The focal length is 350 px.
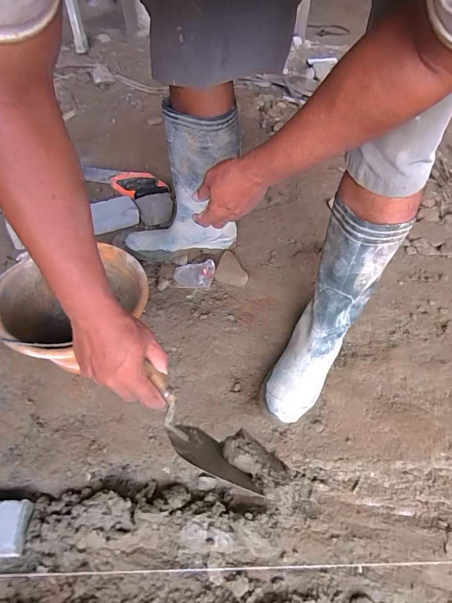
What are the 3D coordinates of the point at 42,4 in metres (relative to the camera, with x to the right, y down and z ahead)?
(-0.137, -0.222, 0.265)

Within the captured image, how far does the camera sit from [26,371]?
2.250ft

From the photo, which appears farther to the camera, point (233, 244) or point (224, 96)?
point (233, 244)

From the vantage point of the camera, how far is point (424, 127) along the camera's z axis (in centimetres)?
38.6

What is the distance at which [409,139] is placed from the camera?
396 millimetres

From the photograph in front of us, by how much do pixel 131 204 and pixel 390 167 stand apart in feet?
2.236

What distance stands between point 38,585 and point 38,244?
0.534m

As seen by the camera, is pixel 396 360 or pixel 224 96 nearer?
pixel 224 96

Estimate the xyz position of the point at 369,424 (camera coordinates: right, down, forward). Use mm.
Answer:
(271, 232, 648)

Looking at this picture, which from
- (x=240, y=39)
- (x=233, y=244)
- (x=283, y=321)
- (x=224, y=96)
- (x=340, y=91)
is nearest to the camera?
(x=340, y=91)

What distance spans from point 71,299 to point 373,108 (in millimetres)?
370

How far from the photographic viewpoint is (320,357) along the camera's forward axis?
0.630 m

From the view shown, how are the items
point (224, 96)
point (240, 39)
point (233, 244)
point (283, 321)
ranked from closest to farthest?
point (240, 39)
point (224, 96)
point (283, 321)
point (233, 244)

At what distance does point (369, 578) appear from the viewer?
0.546m

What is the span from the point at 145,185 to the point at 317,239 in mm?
521

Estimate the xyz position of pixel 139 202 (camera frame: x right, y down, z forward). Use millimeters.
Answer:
(-230, -264, 934)

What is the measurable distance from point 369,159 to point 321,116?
0.103 metres

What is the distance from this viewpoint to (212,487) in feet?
2.025

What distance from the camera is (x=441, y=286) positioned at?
873mm

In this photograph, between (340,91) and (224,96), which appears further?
(224,96)

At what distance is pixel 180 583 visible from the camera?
1.763 feet

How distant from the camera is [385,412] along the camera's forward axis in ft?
2.163

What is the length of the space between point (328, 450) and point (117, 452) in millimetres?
383
